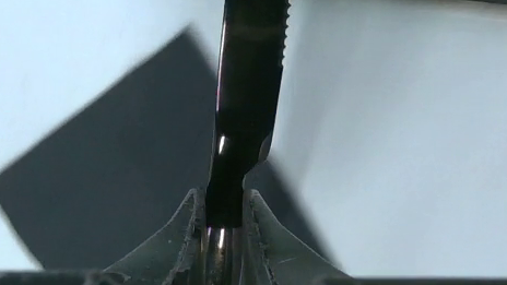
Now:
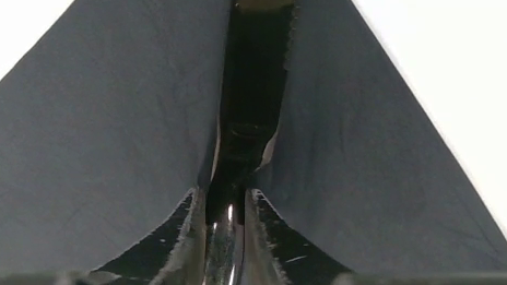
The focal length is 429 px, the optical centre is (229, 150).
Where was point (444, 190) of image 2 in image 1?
[286, 216]
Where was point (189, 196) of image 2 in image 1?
on the gripper
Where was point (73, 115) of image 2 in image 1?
[90, 153]
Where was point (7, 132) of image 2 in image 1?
[50, 158]
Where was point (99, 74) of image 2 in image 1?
[108, 132]
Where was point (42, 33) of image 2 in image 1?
[80, 106]
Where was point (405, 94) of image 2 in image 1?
[265, 161]
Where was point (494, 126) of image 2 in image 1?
[309, 183]
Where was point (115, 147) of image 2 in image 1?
[111, 174]
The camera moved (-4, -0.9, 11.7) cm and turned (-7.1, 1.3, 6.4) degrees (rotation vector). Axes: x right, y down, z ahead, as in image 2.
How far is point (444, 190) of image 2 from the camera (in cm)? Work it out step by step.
Same point in image 1: (286, 216)
Lens distortion: small
Corrected for the turn = (286, 216) rotated by (7.1, -1.3, -6.4) degrees = (280, 156)
Shift in x = 280 - 444 = -164 px
Pixels from centre = 280 - 229 = 51 px
Depth = (focal length * move right - pixels from centre * move ahead) / shift = (429 * (-4) - 51 * 11.7) / (-164) = (-1716 - 596.7) / (-164) = -2312.7 / (-164) = 14.1 cm
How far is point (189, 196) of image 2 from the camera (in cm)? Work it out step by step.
Same point in image 1: it moves with the camera, so can't triangulate
Depth by eye ≈ 13.9 cm
